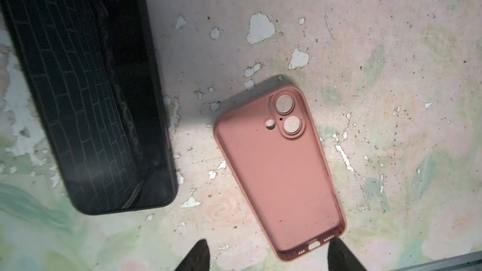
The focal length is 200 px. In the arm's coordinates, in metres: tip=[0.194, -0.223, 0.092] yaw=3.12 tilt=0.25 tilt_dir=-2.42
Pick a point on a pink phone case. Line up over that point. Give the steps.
Pink phone case: at (280, 170)
Where the gripper would land: (247, 163)
Gap right in the picture ≈ 0.028 m
Gap up in the picture ≈ -0.007 m
Picture right, in the arm's axes = (cos(yaw), sin(yaw)) = (cos(3.12), sin(3.12)) = (-1.000, 0.022)
Picture up, in the arm's axes = (-sin(yaw), cos(yaw)) = (-0.022, -1.000)
Move = gap right · picture right + gap up · picture up = 0.028 · (-1.000, 0.022) + (-0.007) · (-0.022, -1.000) = (-0.028, 0.008) m
New position = tip + move = (0.194, -0.223) + (-0.028, 0.008) = (0.166, -0.215) m
Distance to move = √((-0.028)² + 0.008²) = 0.029 m
Lined up before the move (within 0.02 m)? 0.029 ≥ 0.02, so no
